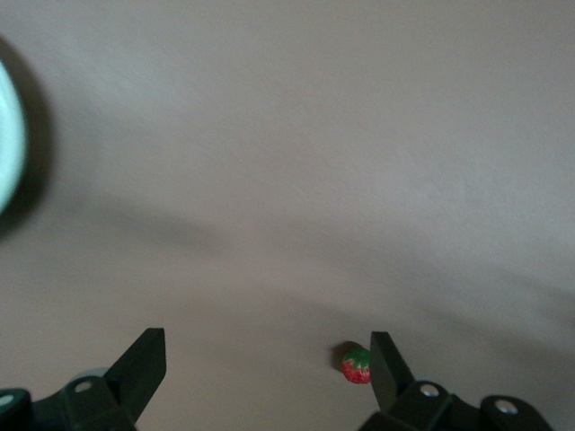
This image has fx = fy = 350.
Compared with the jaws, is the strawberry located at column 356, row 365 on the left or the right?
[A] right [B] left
[A]
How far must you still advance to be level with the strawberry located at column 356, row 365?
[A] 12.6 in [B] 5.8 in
[B]
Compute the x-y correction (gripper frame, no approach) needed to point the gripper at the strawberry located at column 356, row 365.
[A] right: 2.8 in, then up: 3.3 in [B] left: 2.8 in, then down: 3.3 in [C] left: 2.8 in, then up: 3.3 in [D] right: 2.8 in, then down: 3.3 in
[D]
